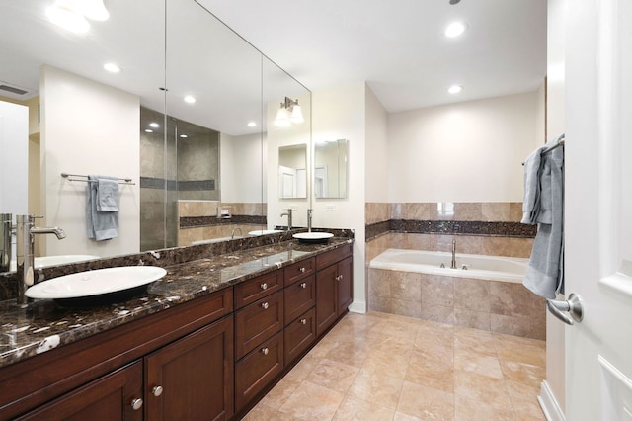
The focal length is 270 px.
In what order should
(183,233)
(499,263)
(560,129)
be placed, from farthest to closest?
(499,263) > (183,233) > (560,129)

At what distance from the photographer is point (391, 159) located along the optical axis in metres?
4.10

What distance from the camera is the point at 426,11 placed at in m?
1.93

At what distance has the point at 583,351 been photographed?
2.05 feet

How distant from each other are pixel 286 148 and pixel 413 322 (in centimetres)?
239

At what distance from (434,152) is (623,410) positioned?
148 inches

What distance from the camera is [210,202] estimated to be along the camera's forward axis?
215 cm

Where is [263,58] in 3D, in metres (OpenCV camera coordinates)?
(-0.51, -1.47, 2.59)

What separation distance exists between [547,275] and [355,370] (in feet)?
4.73

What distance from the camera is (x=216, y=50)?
215 cm

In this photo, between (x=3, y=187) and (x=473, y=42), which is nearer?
(x=3, y=187)

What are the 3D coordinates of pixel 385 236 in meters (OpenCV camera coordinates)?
(1.01, 0.38, 3.88)

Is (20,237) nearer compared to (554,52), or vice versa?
(20,237)

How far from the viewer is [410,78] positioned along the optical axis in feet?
9.72

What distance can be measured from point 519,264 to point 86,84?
4.23 metres

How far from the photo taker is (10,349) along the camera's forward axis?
73cm

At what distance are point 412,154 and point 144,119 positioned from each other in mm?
3407

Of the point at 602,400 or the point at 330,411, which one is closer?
the point at 602,400

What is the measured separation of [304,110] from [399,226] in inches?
85.8

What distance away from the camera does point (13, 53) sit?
116 centimetres

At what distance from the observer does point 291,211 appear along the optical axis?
3193mm

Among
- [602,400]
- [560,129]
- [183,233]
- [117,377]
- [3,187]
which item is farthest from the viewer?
[183,233]

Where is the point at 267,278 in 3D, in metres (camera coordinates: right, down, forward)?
(-0.32, 0.44, 1.73)
